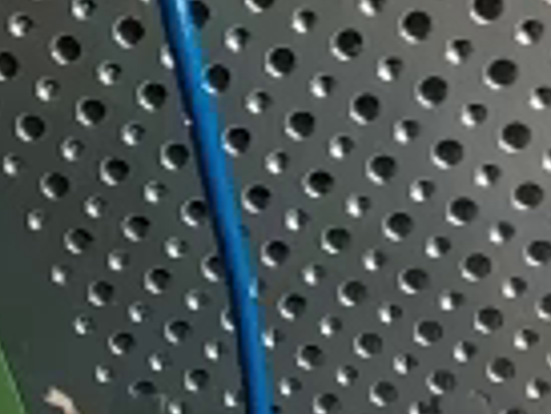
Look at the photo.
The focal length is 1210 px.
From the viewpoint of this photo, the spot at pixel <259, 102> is thirty-seven centimetres away.
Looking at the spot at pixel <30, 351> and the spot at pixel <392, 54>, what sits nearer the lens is the spot at pixel <392, 54>.
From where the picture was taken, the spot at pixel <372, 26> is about thirty-five centimetres away.
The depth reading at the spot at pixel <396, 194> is thirty-seven centimetres.
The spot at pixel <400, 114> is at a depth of thirty-six centimetres.
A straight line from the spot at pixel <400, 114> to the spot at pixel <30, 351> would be fifteen centimetres long.
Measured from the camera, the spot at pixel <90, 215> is thirty-nine centimetres away.
